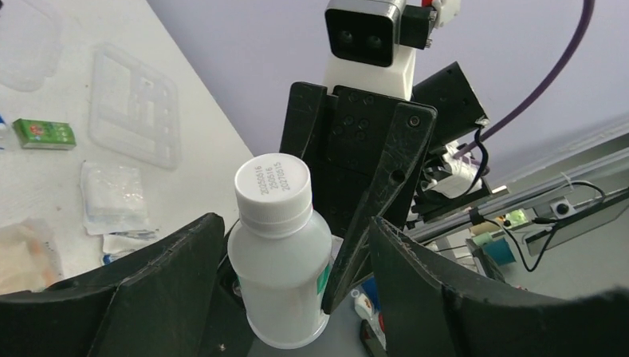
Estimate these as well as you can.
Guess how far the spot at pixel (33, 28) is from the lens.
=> About 49.5 cm.
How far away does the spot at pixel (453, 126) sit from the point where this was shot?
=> The camera is 28.0 cm from the spot at pixel (453, 126).
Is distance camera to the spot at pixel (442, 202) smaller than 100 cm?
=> Yes
